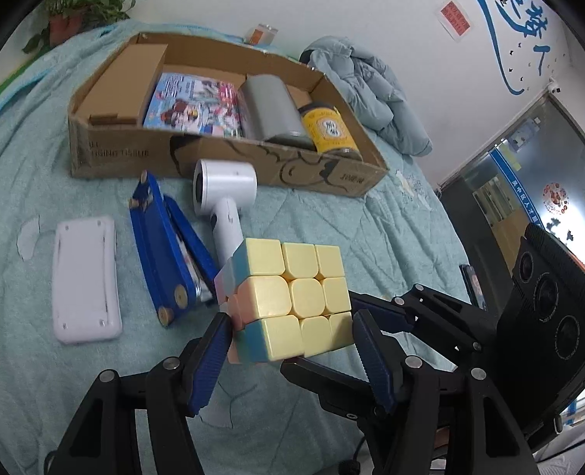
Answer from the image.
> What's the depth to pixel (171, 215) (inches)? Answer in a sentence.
Pixel (171, 215) is at a depth of 8.2 in.
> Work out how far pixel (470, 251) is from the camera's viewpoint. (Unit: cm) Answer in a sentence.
Along the camera's viewing axis, pixel (470, 251) is 210.4 cm out.
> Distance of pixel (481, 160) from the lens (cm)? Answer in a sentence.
The estimated depth of pixel (481, 160) from the camera is 190.8 cm.
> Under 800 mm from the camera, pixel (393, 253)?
Yes
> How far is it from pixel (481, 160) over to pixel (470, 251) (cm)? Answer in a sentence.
The real-world distance between pixel (481, 160) and pixel (470, 251) is approximately 101.4 cm.
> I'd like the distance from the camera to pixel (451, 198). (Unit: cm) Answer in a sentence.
Along the camera's viewing axis, pixel (451, 198) is 228.6 cm out.
